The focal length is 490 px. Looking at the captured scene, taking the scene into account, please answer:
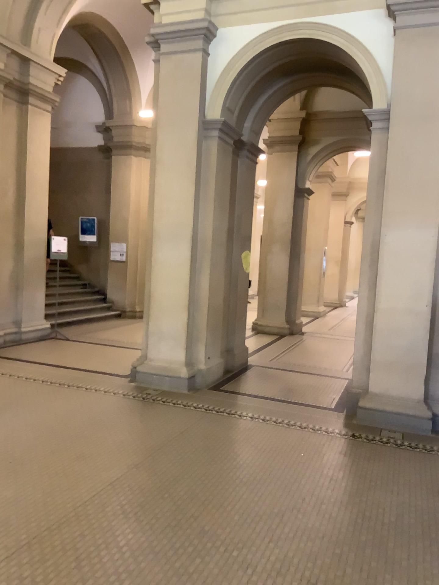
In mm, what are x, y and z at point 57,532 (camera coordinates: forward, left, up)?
(2746, 904, -1381)

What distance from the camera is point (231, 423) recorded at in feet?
15.2

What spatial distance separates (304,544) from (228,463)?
1.07m

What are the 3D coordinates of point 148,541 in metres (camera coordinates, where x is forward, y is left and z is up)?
(2.71, 0.39, -1.41)

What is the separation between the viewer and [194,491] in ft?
10.8

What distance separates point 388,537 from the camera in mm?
2910

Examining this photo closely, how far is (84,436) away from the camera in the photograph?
415 cm

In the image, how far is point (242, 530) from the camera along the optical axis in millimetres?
2889

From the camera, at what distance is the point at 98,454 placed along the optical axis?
3803mm

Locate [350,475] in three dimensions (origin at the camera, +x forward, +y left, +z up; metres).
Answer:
(3.70, -0.99, -1.43)

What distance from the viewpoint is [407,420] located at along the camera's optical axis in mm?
4641

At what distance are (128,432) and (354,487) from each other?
6.36 ft

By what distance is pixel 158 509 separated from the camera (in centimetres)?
305

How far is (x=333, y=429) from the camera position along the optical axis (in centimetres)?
461
